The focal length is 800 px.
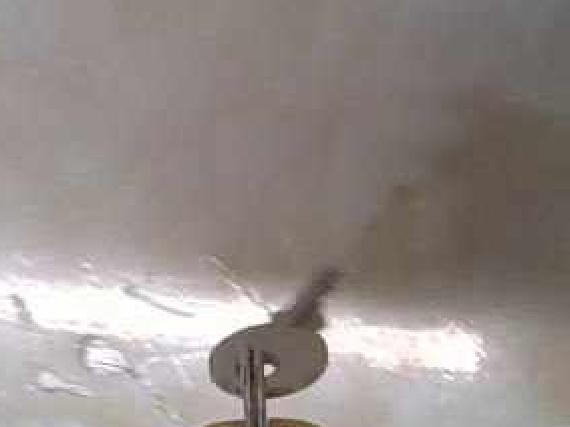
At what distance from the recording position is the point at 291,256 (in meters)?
0.13

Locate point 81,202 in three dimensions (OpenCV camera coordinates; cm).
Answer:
(-3.4, -0.2, 13.2)

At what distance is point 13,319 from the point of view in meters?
0.14

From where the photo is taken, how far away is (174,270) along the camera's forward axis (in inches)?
5.26

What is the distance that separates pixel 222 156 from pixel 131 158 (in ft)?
0.05

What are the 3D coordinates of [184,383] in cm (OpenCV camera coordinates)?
(-1.8, 3.0, 14.0)

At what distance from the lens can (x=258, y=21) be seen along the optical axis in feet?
0.39

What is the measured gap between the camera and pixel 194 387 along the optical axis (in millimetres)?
140

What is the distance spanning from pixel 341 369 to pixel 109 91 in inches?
2.36

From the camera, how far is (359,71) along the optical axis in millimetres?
121

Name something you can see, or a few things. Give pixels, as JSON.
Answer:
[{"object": "silver key", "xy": [272, 355]}]

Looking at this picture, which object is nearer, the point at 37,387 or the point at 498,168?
the point at 498,168

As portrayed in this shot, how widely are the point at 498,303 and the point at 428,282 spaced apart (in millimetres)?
11

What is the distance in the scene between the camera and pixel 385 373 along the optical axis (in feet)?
0.44

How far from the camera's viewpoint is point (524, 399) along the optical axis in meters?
0.13

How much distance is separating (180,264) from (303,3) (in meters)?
0.05
